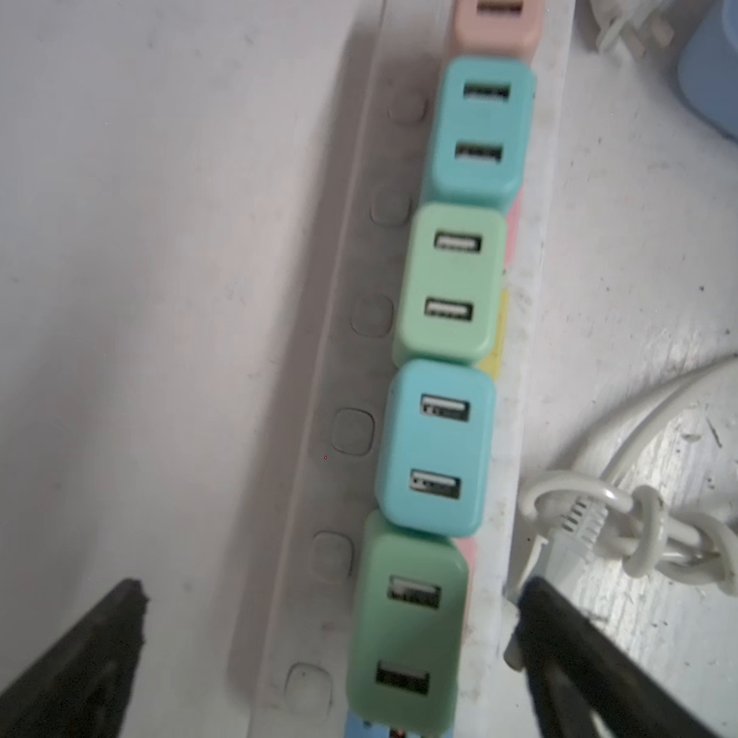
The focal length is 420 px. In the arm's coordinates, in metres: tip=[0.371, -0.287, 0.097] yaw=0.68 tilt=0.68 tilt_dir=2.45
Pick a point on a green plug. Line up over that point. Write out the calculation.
Green plug: pixel (408, 631)
Spot straight below the gripper: (350, 547)
Offset right in the image ≈ 0.019 m
Offset up in the image ≈ -0.009 m
Image right, in the arm's axes = (cos(yaw), sin(yaw)) = (cos(0.68), sin(0.68)) = (0.778, 0.629)
Image up, in the arm's axes = (-sin(yaw), cos(yaw)) = (-0.629, 0.778)
Move = offset right × image right + offset up × image up = 0.019 × (0.778, 0.629) + (-0.009) × (-0.629, 0.778) = (0.020, 0.005) m
Target = tip + move = (0.371, -0.287) + (0.020, 0.005) = (0.391, -0.282) m
Length of the move = √(0.020² + 0.005²) = 0.021 m
Lined up to begin with (within 0.02 m)? 0.021 ≥ 0.02, so no
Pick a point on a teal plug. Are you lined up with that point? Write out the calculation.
Teal plug: pixel (435, 447)
Spot straight below the gripper: (350, 547)
Offset right in the image ≈ 0.027 m
Offset up in the image ≈ 0.032 m
Image right, in the arm's axes = (cos(yaw), sin(yaw)) = (cos(0.68), sin(0.68)) = (0.778, 0.629)
Image up, in the arm's axes = (-sin(yaw), cos(yaw)) = (-0.629, 0.778)
Move = offset right × image right + offset up × image up = 0.027 × (0.778, 0.629) + 0.032 × (-0.629, 0.778) = (0.001, 0.042) m
Target = tip + move = (0.371, -0.287) + (0.001, 0.042) = (0.372, -0.245) m
Length of the move = √(0.001² + 0.042²) = 0.042 m
Lined up (within 0.02 m)? 0.042 ≥ 0.02, so no
